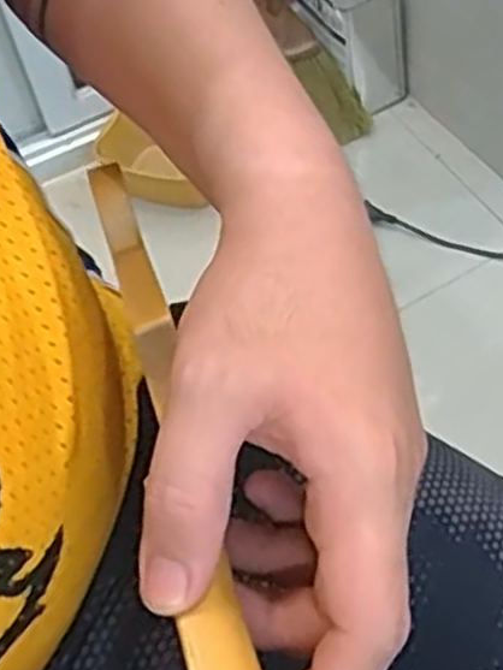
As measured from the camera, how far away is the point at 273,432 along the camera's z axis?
28.2 cm

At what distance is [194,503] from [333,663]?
0.201 feet

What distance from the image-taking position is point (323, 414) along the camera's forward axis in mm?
274

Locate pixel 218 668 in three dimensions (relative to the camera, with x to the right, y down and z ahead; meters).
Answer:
(-0.008, 0.093, 0.276)

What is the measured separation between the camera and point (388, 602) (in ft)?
0.880

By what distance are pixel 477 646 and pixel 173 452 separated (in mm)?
201

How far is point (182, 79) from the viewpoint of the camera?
0.338m

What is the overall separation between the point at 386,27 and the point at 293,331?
1.106m

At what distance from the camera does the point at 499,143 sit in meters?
1.261

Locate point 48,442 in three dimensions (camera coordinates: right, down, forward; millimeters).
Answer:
(-73, 37, 345)

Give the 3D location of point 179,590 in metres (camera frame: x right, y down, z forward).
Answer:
(-0.020, 0.073, 0.280)

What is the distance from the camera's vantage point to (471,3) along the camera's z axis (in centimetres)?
112.5

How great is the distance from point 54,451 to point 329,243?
0.131m

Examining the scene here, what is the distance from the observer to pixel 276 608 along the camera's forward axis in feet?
1.029

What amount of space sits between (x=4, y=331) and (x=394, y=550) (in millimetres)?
163

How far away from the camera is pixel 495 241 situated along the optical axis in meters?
1.244

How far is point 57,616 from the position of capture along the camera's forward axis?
1.196ft
